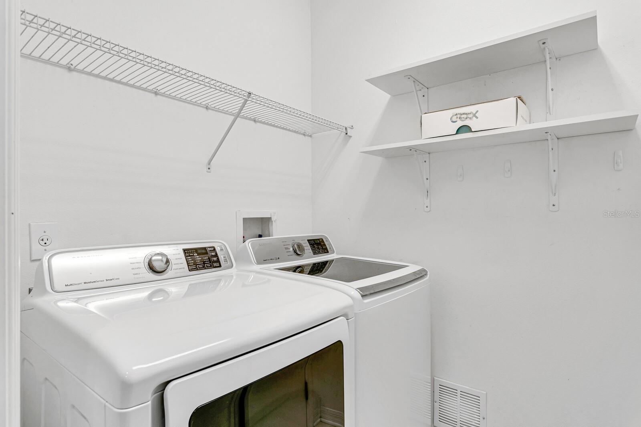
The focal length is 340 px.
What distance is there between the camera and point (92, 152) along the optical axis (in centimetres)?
124

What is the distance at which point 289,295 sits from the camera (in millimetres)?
1021

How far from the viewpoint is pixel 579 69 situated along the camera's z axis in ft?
4.51

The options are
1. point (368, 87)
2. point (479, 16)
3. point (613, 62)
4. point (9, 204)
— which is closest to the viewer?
point (9, 204)

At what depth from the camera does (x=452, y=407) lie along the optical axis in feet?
5.46

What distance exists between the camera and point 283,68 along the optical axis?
2.06 m

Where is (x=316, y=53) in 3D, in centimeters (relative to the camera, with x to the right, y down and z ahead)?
(-2, -104, 223)

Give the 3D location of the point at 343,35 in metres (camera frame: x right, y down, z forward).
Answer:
(0.14, -1.09, 2.09)

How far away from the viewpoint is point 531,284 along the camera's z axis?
4.85 ft

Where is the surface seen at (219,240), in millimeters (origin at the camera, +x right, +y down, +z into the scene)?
(-453, 121, 1535)

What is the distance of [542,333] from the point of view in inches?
57.1

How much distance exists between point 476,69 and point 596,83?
0.45 m

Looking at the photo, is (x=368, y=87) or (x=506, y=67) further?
(x=368, y=87)

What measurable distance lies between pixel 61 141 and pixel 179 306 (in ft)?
2.49

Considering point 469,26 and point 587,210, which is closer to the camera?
point 587,210

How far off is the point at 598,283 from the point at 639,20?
0.99 meters

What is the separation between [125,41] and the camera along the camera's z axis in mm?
1325

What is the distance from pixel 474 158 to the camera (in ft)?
5.34

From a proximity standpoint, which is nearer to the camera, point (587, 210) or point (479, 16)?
point (587, 210)

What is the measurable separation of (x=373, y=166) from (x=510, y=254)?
83 cm

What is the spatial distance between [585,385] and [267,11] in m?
2.36

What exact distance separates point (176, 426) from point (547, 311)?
1.47 meters

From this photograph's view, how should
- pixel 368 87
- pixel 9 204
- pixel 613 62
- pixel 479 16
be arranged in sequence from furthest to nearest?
pixel 368 87, pixel 479 16, pixel 613 62, pixel 9 204
